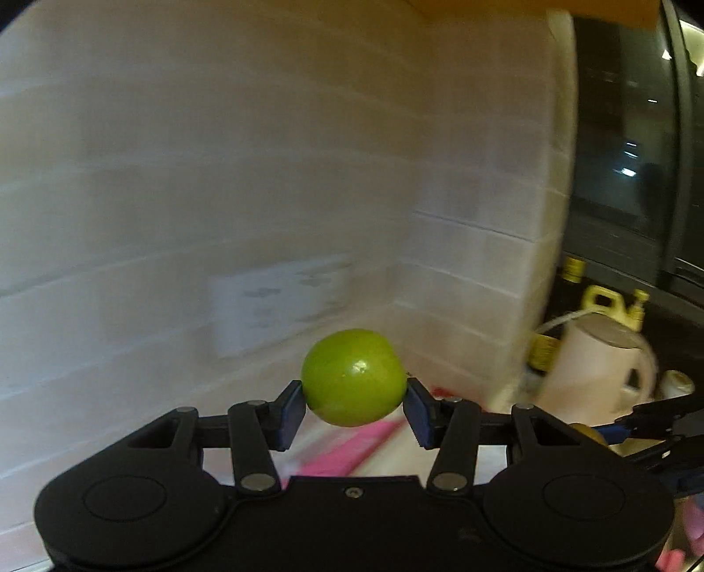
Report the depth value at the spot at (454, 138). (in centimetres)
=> 40.2 cm
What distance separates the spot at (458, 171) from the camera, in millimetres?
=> 414 mm
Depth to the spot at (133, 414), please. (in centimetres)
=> 24.3 cm
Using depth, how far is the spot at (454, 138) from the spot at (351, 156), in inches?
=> 6.6 in
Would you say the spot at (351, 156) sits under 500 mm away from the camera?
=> Yes
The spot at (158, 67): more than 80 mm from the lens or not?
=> Yes
